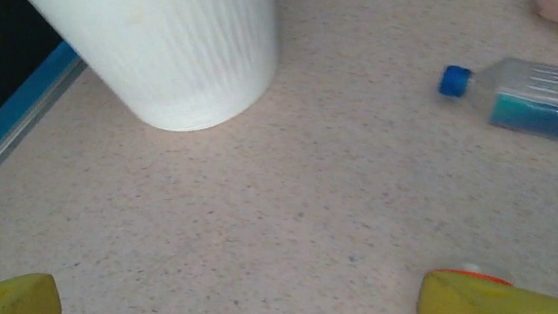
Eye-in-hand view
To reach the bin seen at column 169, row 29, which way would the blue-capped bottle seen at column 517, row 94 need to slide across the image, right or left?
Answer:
left
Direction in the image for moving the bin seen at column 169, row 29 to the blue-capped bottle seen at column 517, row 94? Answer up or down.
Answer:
down
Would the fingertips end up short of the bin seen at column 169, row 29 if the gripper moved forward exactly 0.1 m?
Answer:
yes
